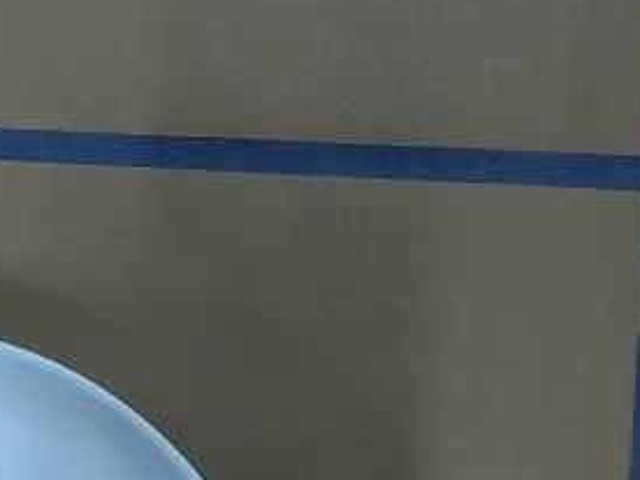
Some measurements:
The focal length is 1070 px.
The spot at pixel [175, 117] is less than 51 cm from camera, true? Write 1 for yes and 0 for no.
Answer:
1
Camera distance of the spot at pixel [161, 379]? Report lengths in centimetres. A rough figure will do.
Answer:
Approx. 33 cm
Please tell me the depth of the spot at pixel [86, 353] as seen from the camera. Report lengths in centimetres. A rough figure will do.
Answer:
Approx. 33 cm
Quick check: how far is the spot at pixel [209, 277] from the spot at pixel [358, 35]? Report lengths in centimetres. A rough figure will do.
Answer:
Approx. 9 cm
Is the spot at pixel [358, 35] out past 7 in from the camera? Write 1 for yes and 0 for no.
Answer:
1
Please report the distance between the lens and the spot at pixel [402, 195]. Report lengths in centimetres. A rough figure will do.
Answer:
Approx. 32 cm
